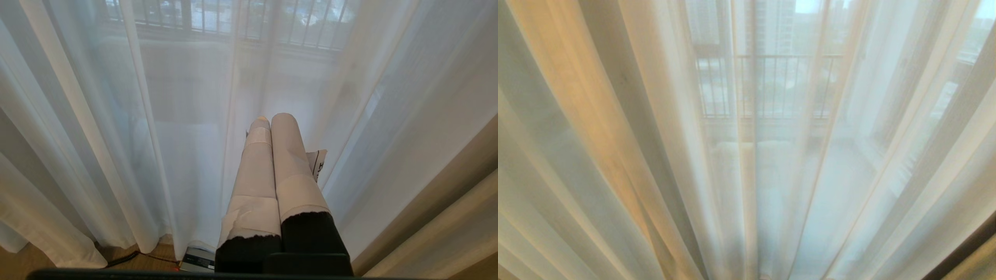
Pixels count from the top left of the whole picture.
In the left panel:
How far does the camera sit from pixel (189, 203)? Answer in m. ~0.867 metres.
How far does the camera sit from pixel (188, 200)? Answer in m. ~0.856 metres.
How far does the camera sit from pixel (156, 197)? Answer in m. ~0.916 metres.
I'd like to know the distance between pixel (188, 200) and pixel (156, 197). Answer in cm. ~14.7 centimetres.
